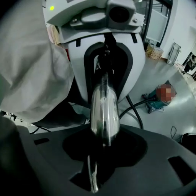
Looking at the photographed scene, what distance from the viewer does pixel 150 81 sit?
1.04m

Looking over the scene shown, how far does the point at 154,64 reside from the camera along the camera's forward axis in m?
1.32

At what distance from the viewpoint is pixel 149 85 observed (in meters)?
1.00

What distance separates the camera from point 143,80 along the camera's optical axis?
1.07 meters

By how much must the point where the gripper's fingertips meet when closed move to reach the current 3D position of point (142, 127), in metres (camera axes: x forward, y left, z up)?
(0.583, -0.671, -0.427)

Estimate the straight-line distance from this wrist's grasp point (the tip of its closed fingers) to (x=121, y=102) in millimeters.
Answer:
929

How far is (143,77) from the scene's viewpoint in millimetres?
1124

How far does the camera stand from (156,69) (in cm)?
119.6

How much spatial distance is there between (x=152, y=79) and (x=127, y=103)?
3.379ft

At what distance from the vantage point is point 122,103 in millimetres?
933

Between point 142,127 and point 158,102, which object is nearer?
point 158,102

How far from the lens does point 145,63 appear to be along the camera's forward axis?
1363 mm

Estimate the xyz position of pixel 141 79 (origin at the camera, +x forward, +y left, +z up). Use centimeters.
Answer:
(109.9, -102.8, 44.0)

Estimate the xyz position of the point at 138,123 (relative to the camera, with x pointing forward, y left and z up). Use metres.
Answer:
(0.743, -0.617, -0.418)

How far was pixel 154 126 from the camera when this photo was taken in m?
0.65

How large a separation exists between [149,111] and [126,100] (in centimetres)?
45.0

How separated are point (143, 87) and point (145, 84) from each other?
0.433ft

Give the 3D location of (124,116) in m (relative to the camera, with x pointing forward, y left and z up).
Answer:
(0.839, -0.416, -0.294)

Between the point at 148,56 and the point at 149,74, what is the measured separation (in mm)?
1327

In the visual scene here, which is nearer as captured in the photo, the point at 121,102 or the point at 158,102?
the point at 158,102

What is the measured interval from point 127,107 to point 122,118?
0.20m

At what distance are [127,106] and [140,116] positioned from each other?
276 millimetres
